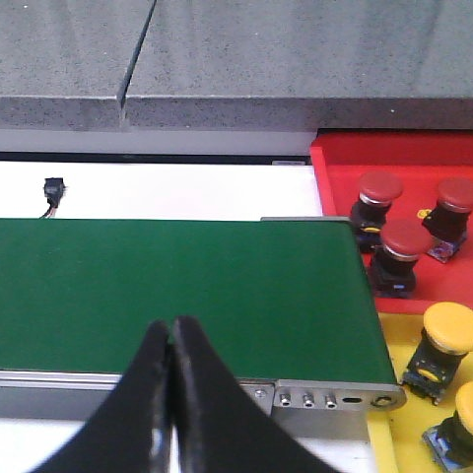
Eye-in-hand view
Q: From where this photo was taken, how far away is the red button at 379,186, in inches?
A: 17 inches
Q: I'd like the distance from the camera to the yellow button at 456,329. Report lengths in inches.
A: 13 inches
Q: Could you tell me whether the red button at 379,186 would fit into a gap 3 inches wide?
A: yes
